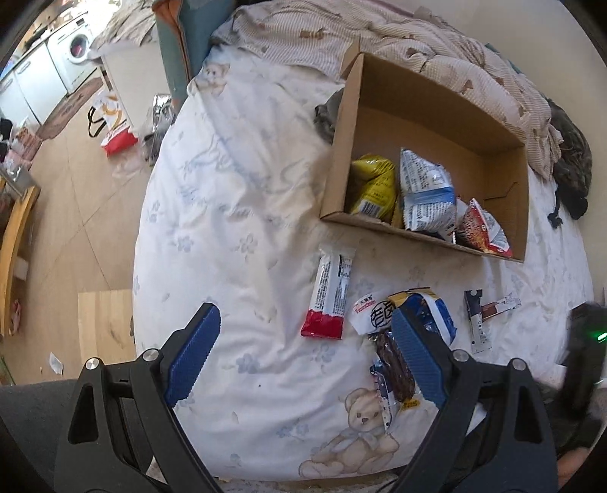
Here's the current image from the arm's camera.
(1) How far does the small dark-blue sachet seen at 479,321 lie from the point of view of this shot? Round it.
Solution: Approx. 24 centimeters
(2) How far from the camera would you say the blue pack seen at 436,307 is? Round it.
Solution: Approx. 21 centimeters
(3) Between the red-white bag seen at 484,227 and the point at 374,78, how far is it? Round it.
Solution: Approx. 22 centimeters
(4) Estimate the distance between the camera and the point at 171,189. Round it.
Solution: Approx. 26 centimeters
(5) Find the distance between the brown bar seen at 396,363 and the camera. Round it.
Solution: Approx. 21 centimeters
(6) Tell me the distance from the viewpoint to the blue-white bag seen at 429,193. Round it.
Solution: Approx. 21 centimeters
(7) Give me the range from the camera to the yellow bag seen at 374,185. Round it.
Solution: Approx. 22 centimeters
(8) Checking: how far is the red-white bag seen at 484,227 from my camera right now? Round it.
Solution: Approx. 22 centimeters
